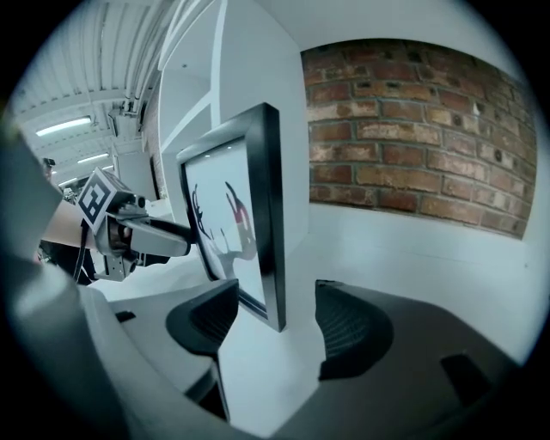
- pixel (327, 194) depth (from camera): 370 millimeters
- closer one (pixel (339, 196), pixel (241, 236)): pixel (241, 236)
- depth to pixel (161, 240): 139 millimeters
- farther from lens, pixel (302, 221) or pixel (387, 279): pixel (302, 221)
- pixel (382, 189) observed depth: 281 millimeters
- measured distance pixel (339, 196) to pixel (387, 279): 250 millimeters
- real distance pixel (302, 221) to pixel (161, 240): 265 millimeters
